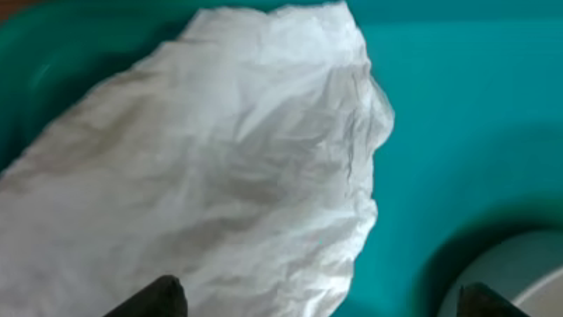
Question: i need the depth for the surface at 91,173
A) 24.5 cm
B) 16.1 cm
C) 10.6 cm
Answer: B) 16.1 cm

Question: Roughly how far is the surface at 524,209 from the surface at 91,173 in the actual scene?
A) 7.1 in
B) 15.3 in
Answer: A) 7.1 in

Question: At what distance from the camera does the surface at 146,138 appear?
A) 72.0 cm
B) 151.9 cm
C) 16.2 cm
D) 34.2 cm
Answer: C) 16.2 cm

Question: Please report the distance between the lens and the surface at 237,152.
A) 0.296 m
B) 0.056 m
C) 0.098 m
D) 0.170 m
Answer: D) 0.170 m

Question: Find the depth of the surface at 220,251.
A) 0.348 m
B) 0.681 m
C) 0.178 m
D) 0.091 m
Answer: C) 0.178 m

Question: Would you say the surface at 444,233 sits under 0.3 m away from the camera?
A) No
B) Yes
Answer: B) Yes

